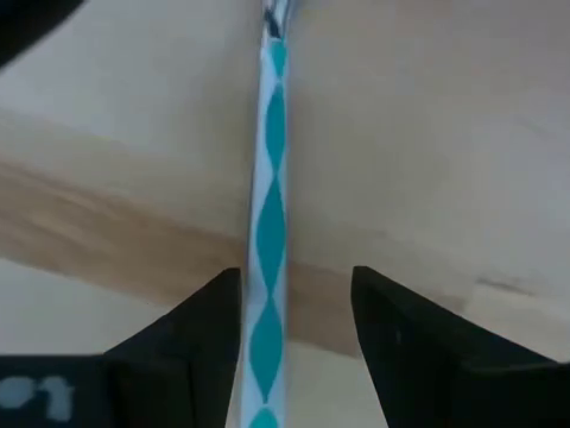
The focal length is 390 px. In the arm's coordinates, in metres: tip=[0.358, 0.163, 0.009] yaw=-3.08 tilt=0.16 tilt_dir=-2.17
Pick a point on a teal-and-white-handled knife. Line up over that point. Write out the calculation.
Teal-and-white-handled knife: pixel (271, 239)
Where the gripper would land: (288, 257)
Error right in the image ≈ -0.007 m
Error up in the image ≈ 0.006 m
Image right, in the arm's axes = (cos(yaw), sin(yaw)) = (cos(-3.08), sin(-3.08)) = (-0.998, -0.062)
Image up, in the arm's axes = (-sin(yaw), cos(yaw)) = (0.062, -0.998)
Move = error right · image right + error up · image up = -0.007 · (-0.998, -0.062) + 0.006 · (0.062, -0.998) = (0.007, -0.006) m
Goal = tip + move = (0.358, 0.163) + (0.007, -0.006) = (0.365, 0.157) m
Length of the move = √(0.007² + (-0.006)²) = 0.009 m
Already lined up (within 0.02 m)? 0.009 < 0.02, so yes
